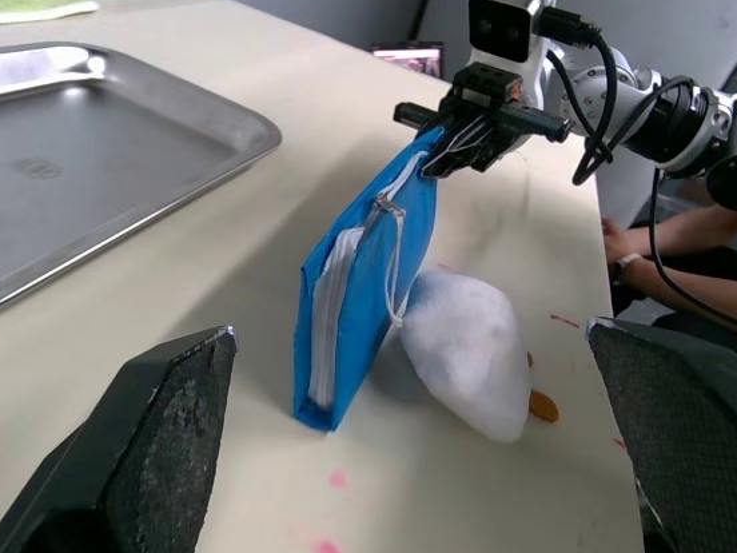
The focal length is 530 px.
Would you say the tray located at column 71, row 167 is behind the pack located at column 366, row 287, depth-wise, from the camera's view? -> yes
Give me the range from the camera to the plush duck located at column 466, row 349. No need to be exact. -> 23 centimeters
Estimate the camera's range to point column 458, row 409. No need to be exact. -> 23 centimeters
